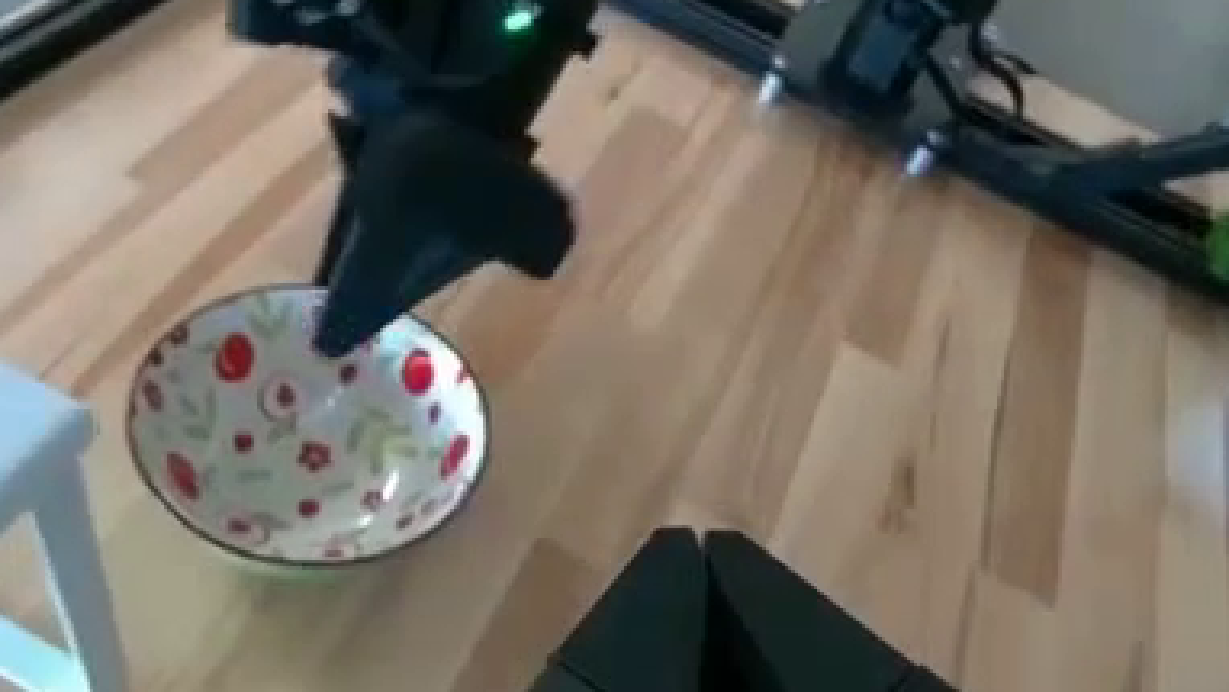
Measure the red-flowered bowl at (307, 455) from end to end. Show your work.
Real size ≈ 12.0 cm
Endpoints: (130, 426), (487, 426)
Size in the image = 487 - 130 = 357 px
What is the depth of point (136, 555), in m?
0.369
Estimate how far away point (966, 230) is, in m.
0.645
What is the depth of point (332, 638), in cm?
37.0
